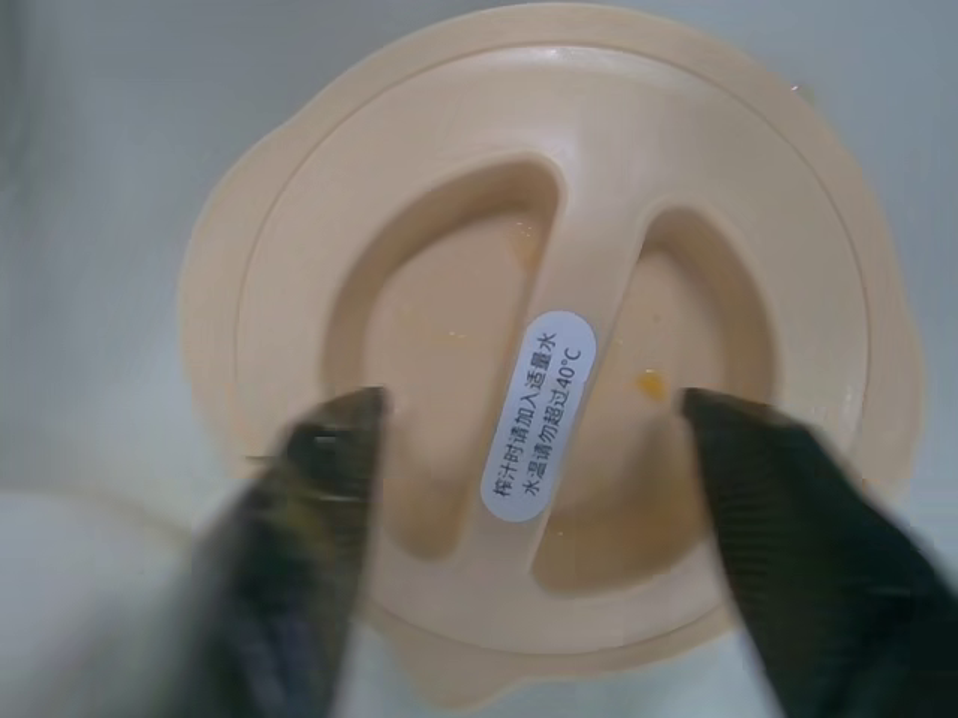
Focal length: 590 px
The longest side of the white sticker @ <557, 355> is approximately 4 cm.
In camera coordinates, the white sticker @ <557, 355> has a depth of 10 cm.
